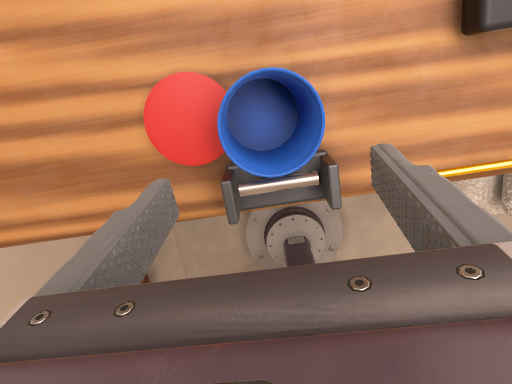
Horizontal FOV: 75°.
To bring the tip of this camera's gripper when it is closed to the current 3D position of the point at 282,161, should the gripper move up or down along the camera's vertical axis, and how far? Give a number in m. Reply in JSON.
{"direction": "up", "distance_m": 0.024}

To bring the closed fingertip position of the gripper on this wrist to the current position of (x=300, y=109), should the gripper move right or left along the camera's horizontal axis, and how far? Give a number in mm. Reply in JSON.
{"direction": "right", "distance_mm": 40}

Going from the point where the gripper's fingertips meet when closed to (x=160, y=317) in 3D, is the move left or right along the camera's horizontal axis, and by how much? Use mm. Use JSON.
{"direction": "left", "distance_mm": 27}

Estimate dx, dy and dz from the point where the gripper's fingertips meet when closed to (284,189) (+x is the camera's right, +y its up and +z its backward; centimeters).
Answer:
(2.5, -0.3, -19.0)

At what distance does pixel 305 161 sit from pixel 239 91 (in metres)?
0.118

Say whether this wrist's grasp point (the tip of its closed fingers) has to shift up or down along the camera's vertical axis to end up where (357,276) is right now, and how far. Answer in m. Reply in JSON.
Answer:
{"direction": "down", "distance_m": 0.023}

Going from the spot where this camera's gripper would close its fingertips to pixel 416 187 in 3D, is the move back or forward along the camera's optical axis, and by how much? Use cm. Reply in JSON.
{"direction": "back", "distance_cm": 6.3}

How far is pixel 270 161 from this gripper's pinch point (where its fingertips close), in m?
0.151

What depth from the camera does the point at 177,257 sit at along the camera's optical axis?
1.315 meters

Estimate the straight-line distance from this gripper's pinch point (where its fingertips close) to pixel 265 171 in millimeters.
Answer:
120

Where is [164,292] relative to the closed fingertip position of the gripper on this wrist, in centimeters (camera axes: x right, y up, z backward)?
(-2.8, -2.8, 11.0)

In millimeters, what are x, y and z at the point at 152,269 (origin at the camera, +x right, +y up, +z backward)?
(-416, -311, -1333)

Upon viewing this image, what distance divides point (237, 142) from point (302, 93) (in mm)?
92

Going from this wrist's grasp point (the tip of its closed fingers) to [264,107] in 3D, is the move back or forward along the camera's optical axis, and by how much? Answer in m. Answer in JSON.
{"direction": "forward", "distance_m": 0.180}

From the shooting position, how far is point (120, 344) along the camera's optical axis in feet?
0.208

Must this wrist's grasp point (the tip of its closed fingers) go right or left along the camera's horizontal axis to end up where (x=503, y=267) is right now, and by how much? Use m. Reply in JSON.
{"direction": "right", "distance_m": 0.040}

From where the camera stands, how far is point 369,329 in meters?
0.057

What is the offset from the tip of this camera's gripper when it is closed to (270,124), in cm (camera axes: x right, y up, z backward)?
(0.9, 7.0, -18.6)

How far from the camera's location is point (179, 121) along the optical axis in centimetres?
37.1

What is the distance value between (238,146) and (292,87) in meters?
0.080
